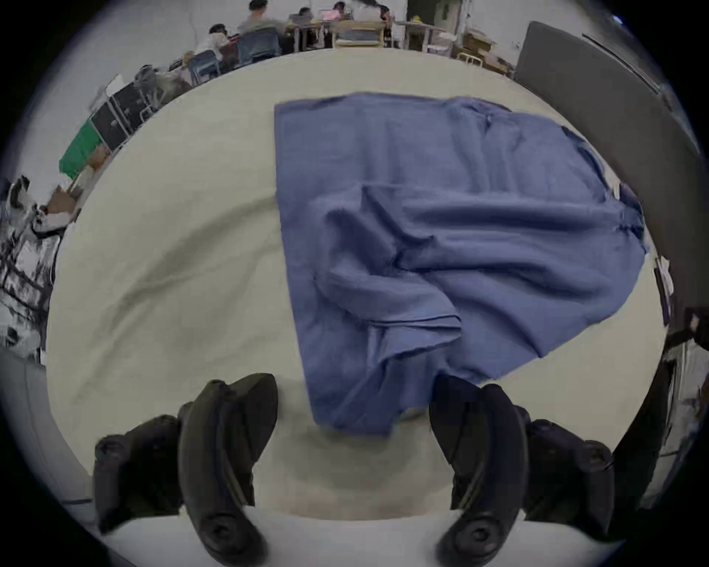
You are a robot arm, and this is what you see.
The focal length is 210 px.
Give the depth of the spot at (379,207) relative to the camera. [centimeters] Depth: 13.1 centimeters.
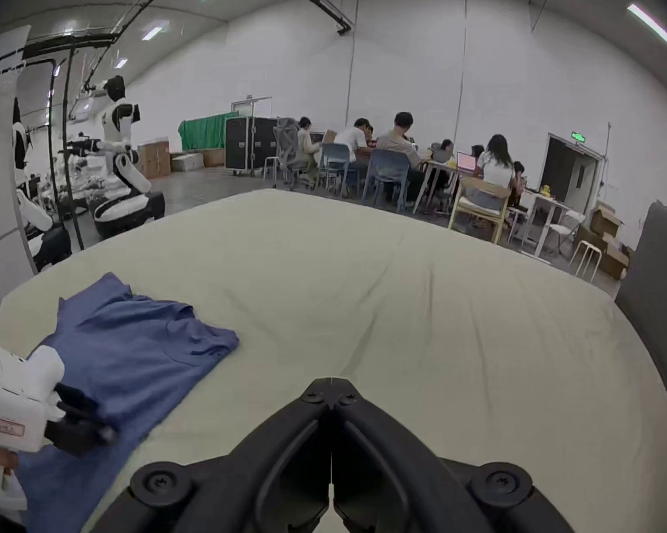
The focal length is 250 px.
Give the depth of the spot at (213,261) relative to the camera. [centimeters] Depth: 59.2 centimeters.
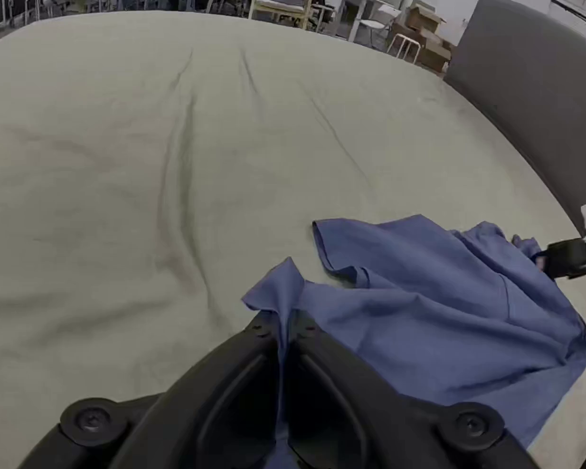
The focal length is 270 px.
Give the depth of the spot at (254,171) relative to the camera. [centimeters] Depth: 30.3 centimeters.
